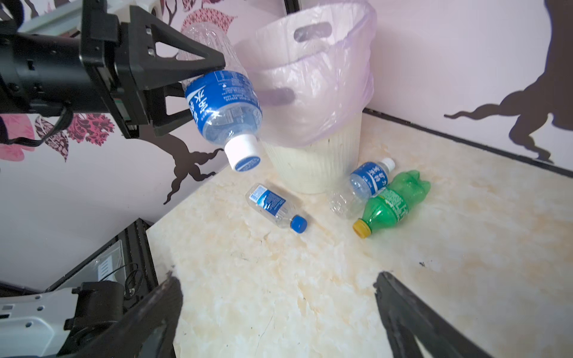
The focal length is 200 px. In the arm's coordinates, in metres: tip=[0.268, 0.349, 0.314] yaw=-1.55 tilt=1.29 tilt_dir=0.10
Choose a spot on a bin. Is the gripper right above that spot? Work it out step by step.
Bin: at (328, 148)
Going straight down, the gripper lands: below the picture
Gap right in the picture ≈ 0.059 m
Gap up in the picture ≈ 0.269 m
Picture right, in the arm's axes = (cos(yaw), sin(yaw)) = (cos(-1.55), sin(-1.55)) = (0.021, -1.000)
Picture up, in the arm's axes = (-sin(yaw), cos(yaw)) = (1.000, 0.021)
Move = gap right * picture right + gap up * picture up = 0.059 * (0.021, -1.000) + 0.269 * (1.000, 0.021) = (0.270, -0.053) m
Goal = tip + move = (0.268, 0.349) + (0.270, -0.053) = (0.538, 0.296) m
Length of the move = sqrt(0.270^2 + (-0.053)^2) = 0.275 m
Lined up (within 0.02 m)? 0.275 >= 0.02, so no
